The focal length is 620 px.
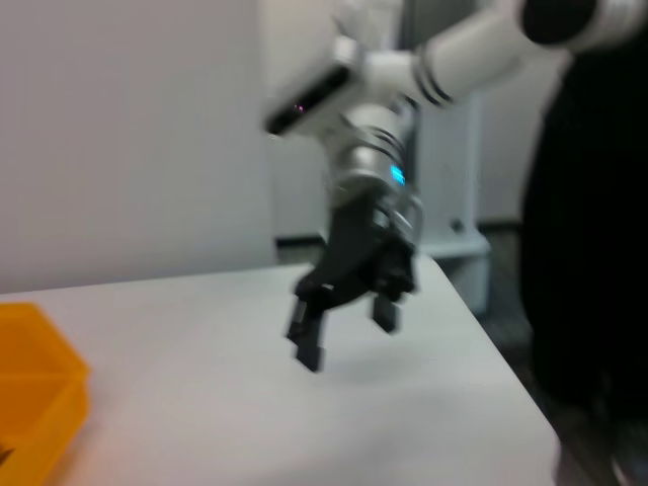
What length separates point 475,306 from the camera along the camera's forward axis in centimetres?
234.0

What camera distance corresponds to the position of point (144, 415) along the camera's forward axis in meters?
0.55

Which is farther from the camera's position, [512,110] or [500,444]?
[512,110]

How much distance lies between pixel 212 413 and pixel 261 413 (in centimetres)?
4.4

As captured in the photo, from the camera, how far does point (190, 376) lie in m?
0.60

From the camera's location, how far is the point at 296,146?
2.70 m

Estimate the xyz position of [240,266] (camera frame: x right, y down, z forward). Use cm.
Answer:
(-11.0, 3.0, 88.3)

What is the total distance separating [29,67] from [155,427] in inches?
19.03

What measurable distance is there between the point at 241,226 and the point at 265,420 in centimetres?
38.3

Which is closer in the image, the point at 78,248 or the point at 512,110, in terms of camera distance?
the point at 78,248

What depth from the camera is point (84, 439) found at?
1.714 feet

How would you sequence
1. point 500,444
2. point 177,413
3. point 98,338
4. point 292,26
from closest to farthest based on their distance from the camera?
point 500,444 < point 177,413 < point 98,338 < point 292,26

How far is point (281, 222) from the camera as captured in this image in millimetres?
2836

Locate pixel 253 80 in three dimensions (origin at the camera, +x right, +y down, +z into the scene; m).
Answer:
(-0.081, -0.213, 0.795)

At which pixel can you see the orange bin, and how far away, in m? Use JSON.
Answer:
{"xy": [30, 376], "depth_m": 0.504}

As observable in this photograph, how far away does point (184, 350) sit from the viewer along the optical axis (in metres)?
0.65

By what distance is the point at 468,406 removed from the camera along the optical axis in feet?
1.72

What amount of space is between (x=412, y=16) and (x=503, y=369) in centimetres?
158.1
